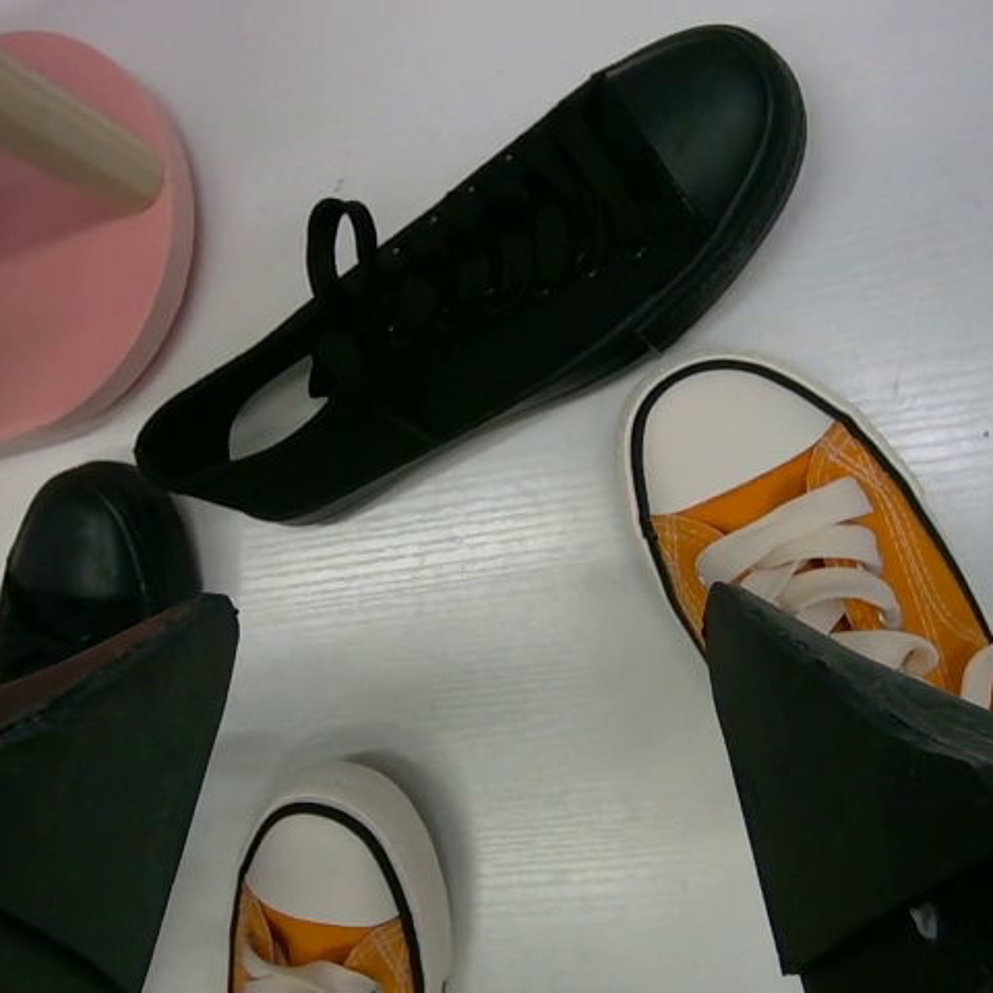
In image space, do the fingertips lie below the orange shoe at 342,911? No.
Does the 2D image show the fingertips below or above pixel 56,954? Above.
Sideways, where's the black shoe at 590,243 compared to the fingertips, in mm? Right 36 mm.
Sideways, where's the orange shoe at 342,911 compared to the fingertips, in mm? Left 48 mm.
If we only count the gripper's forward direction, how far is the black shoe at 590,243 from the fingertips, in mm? About 151 mm.
